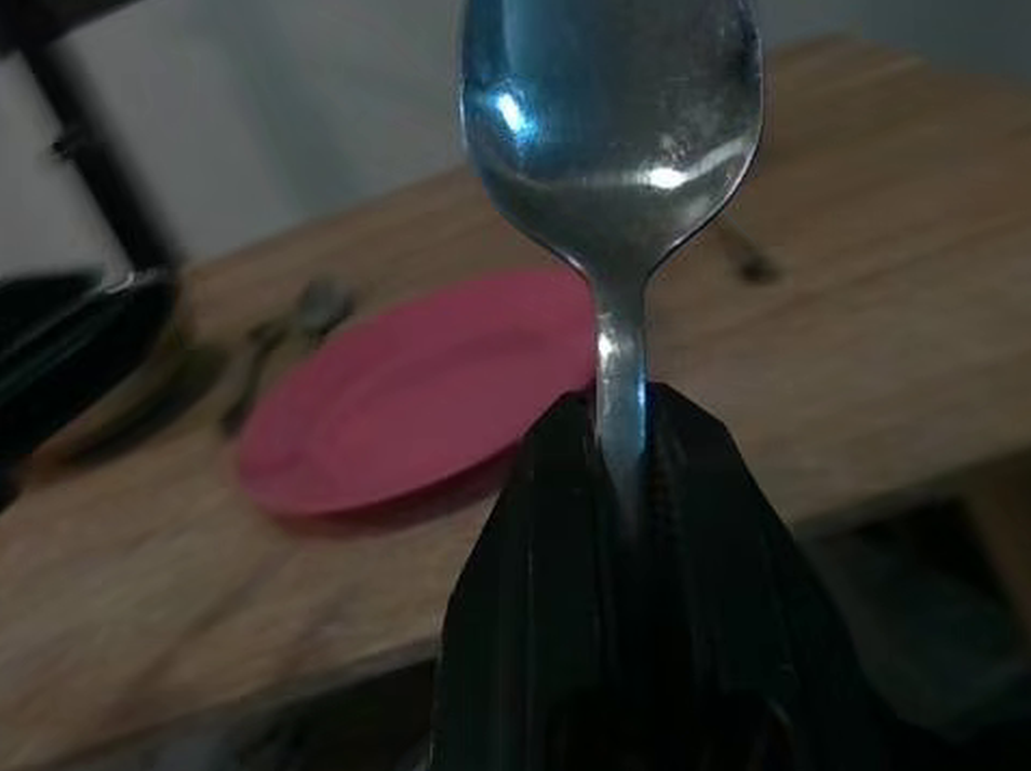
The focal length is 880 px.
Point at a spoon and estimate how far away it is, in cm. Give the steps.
Position in the image: (617, 78)
Edges: (474, 166), (751, 166)
Span in the image = 751 - 474 = 277 px
Real span ~ 3.8 cm
Distance from the camera = focal length * real span / span in the image = 880 * 3.8 / 277 = 12.1 cm
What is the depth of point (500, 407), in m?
0.438
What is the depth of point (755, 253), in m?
0.495
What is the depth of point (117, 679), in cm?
37.1
